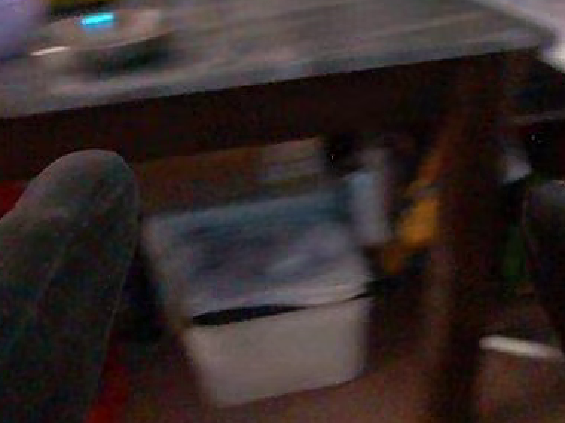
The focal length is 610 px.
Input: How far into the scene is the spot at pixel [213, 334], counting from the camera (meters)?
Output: About 0.991 meters
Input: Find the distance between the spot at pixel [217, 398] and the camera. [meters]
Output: About 1.087 meters
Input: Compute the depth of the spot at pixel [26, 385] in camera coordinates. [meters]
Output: About 0.065 meters
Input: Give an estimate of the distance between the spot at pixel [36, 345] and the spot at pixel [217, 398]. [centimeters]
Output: About 107.0 centimeters
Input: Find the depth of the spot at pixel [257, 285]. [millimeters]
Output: About 971 millimeters
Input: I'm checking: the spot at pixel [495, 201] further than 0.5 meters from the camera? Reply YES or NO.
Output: YES
